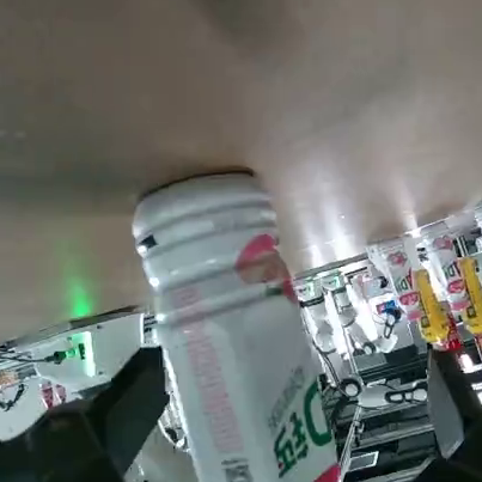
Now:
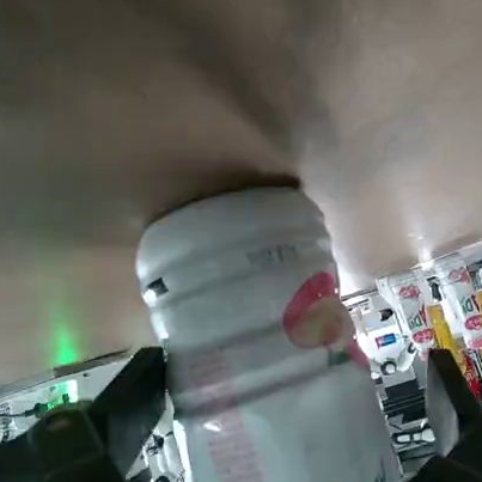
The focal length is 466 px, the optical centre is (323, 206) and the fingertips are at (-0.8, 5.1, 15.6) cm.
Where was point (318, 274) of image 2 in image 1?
[261, 235]
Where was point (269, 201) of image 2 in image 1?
[227, 184]
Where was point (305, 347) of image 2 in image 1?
[250, 283]
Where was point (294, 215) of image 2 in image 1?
[245, 194]
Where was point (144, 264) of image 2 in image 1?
[138, 227]
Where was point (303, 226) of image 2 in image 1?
[251, 201]
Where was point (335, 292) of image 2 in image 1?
[275, 248]
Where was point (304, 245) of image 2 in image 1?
[251, 215]
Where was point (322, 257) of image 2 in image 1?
[265, 223]
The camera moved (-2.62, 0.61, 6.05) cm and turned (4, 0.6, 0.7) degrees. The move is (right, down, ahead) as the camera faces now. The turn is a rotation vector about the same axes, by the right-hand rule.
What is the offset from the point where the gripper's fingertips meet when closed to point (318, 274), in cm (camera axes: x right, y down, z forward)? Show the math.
In image 1: (261, 235)
Lens distortion: small
Corrected for the turn = (261, 235) rotated by (-4, -0.6, -0.7) degrees = (256, 269)
Parallax in x = 256 − 318 = -62 px
Pixels from centre = 256 − 323 = -67 px
Depth = (focal length × move right − pixels from centre × move ahead) / parallax = (466 × (-2.62) − (-67) × 6.05) / (-62) = (-1220.92 − (-405.35)) / (-62) = -815.57 / (-62) = 13.2 cm
Right of the camera = (x − centre x) × depth / focal length = (318 − 323) × 13.2 / 466 = -0.1 cm
Down from the camera = (y − centre y) × depth / focal length = (274 − 206) × 13.2 / 466 = 1.9 cm
From the fingertips = (right, down, depth) − fingertips = (-0.1, 1.9, 13.2) − (-0.8, 5.1, 15.6) = (0.7, -3.2, -2.4) cm
Would the fingertips close on that exact spot? no
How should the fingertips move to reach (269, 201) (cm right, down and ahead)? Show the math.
In image 1: (227, 184)
Lens distortion: small
Corrected for the turn = (227, 184) rotated by (-4, -0.6, -0.7) degrees = (222, 218)
Parallax in x = 222 − 269 = -47 px
Pixels from centre = 222 − 323 = -101 px
Depth = (focal length × move right − pixels from centre × move ahead) / parallax = (466 × (-2.62) − (-101) × 6.05) / (-47) = (-1220.92 − (-611.05)) / (-47) = -609.87 / (-47) = 13.0 cm
Right of the camera = (x − centre x) × depth / focal length = (269 − 323) × 13.0 / 466 = -1.5 cm
Down from the camera = (y − centre y) × depth / focal length = (201 − 206) × 13.0 / 466 = -0.1 cm
From the fingertips = (right, down, depth) − fingertips = (-1.5, -0.1, 13.0) − (-0.8, 5.1, 15.6) = (-0.7, -5.2, -2.6) cm
Would the fingertips close on that exact spot? no
